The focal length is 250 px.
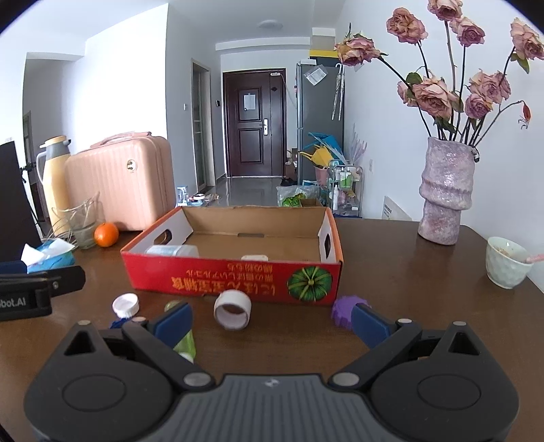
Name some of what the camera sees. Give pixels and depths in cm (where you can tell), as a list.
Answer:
- white ring [233,309]
- box [235,278]: 33.4 cm

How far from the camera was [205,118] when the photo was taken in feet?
11.945

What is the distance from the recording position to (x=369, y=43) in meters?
0.290

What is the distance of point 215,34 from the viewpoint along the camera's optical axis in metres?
2.989

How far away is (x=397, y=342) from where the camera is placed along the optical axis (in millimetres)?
72

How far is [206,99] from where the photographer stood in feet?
11.601

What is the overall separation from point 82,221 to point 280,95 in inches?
177.06

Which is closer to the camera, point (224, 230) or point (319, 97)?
point (224, 230)

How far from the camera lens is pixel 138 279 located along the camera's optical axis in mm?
364

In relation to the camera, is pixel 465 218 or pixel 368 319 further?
pixel 465 218

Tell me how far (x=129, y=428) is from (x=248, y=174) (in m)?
4.997

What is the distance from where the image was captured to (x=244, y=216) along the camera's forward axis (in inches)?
21.14

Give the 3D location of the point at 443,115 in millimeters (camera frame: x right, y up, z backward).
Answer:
(280, 213, -303)

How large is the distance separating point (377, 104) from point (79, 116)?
3519mm

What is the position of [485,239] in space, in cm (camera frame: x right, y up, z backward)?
(59.8, 1.9, -52.7)

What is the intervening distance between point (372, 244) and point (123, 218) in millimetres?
596

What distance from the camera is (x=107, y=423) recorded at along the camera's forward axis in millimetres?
34

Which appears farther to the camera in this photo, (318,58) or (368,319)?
(318,58)
